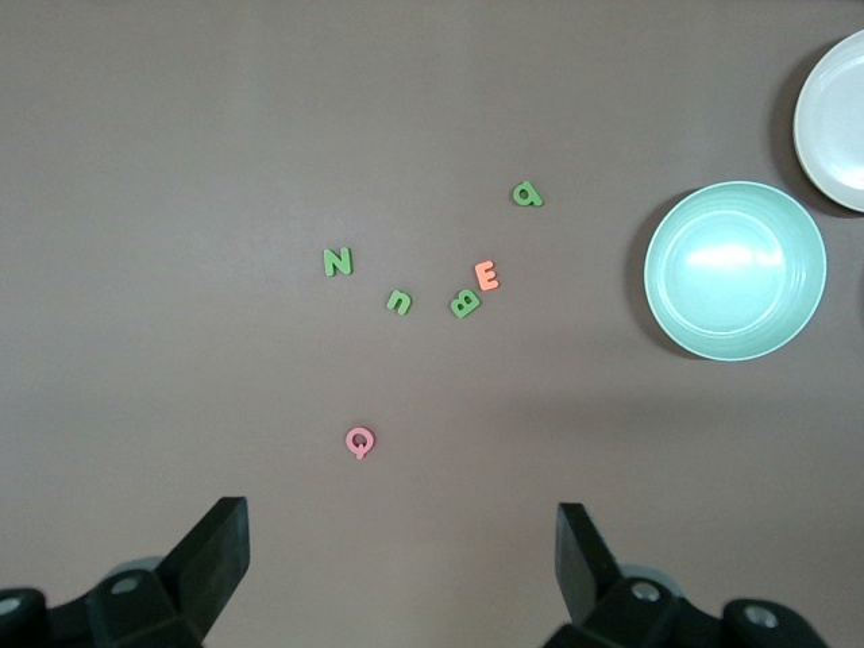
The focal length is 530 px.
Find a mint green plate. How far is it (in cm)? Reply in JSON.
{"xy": [736, 263], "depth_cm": 59.6}
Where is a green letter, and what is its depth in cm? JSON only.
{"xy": [334, 262], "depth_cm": 61.5}
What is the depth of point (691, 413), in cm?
61.7
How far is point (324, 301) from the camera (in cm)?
62.4
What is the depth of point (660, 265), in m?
0.594
